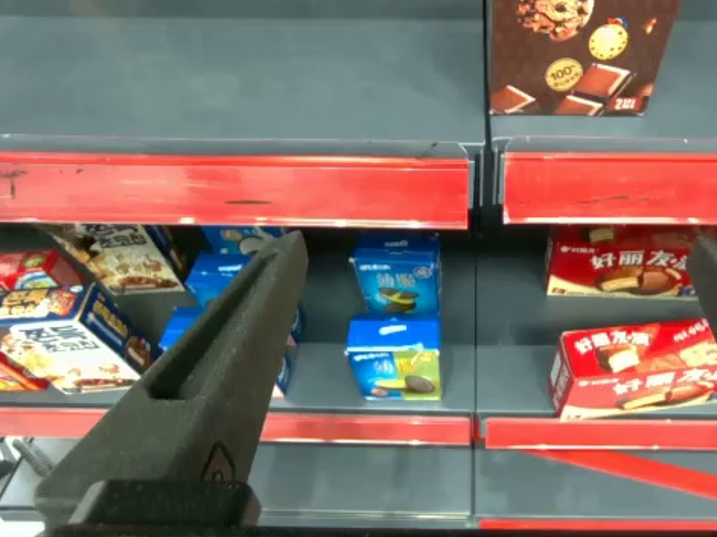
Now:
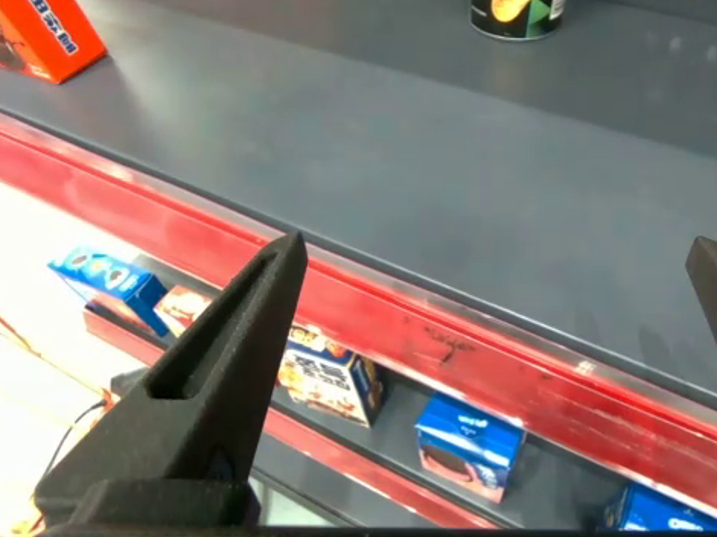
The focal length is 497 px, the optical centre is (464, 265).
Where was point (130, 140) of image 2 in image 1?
out of view
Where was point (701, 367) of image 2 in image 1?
[257, 105]
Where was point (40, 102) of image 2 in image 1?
out of view
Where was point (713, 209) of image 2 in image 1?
[283, 18]
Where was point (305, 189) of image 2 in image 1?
out of view
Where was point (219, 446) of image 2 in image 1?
on the gripper
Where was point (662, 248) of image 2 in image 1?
[237, 48]
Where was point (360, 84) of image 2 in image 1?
out of view
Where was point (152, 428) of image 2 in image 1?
on the gripper
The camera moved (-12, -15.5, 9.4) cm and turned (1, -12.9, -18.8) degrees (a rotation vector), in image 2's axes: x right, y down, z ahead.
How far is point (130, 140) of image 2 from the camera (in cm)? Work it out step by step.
In image 1: out of view, so can't triangulate
Depth by eye ~ 26.2 cm
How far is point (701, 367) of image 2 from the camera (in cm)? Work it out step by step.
In image 1: (257, 105)
Lens distortion: small
With the camera's turn undone = (257, 105) rotated by (-1, 12.9, 18.8) degrees = (434, 85)
Disparity in y = 85 - 367 = -282 px
Pixels from centre = 85 - 265 = -180 px
Depth = (focal length * move down - pixels from centre * move ahead) / disparity = (497 * (-15.5) - (-180) * 9.4) / (-282) = (-7703.5 - (-1692)) / (-282) = -6011.5 / (-282) = 21.3 cm
